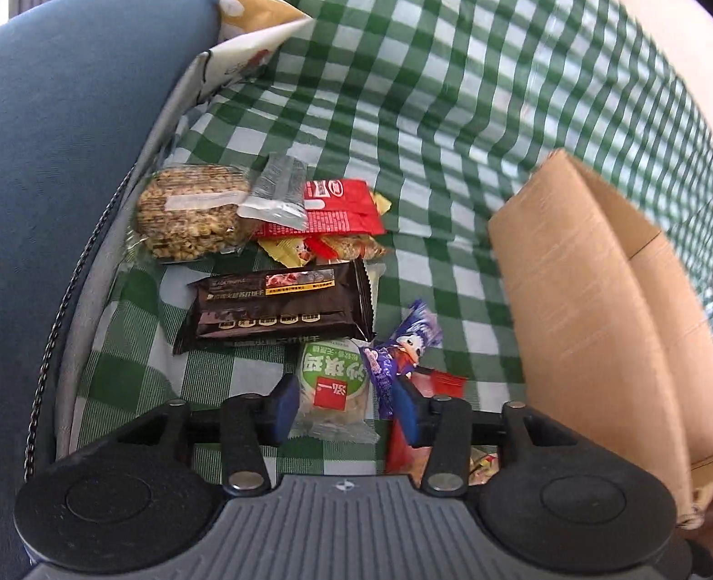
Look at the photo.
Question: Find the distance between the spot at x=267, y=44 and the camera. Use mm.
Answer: 268 mm

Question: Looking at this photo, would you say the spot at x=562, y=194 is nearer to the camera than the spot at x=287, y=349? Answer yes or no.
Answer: no

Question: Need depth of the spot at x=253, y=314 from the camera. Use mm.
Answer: 181 mm

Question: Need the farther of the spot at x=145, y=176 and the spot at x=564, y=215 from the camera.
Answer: the spot at x=564, y=215

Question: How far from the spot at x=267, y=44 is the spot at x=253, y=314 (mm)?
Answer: 278 mm

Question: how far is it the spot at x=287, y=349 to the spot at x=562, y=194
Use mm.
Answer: 268 mm

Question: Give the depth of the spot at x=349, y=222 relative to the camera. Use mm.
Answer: 246 mm

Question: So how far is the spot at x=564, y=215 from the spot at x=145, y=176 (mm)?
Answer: 352 mm

